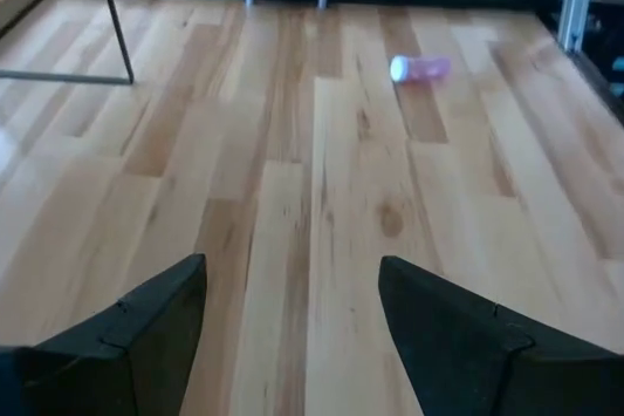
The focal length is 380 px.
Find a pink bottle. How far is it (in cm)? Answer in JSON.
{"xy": [410, 68], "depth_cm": 41.7}
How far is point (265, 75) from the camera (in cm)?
43.6
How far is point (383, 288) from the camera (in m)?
0.10
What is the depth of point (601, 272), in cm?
27.9
